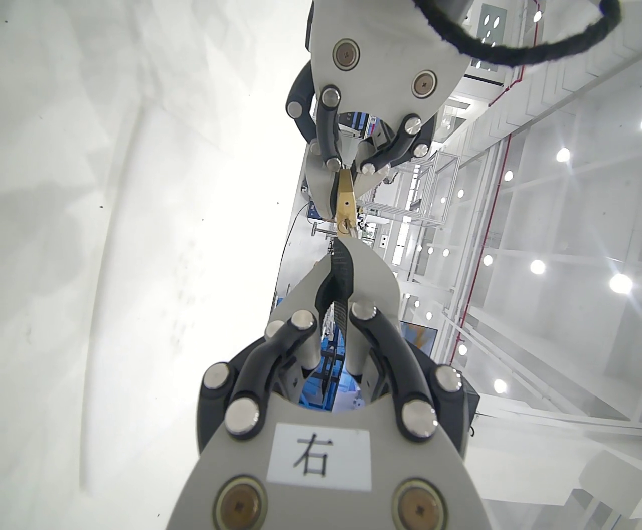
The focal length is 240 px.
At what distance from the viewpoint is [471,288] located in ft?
22.037

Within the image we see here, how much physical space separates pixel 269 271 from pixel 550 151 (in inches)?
287.26

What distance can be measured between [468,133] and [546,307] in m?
5.245

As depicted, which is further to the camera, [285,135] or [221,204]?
[285,135]

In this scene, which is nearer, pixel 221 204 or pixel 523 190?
pixel 221 204

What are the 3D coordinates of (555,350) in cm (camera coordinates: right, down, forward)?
(440.6, 177.5, 424.6)

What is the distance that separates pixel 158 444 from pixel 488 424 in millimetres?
4820

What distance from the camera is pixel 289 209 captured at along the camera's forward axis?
0.503 m

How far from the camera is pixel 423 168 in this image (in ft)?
11.401

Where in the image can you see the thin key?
(346,232)

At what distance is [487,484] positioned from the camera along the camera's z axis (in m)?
2.873

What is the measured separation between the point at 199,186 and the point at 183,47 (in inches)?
4.16

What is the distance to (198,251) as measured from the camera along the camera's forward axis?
23.8 centimetres

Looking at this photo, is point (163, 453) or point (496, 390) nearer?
point (163, 453)

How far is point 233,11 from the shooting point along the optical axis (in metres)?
0.193

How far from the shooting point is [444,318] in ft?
23.945

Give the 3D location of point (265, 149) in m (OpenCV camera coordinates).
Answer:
(-0.080, -0.148, 0.324)

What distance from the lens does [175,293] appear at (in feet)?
0.718
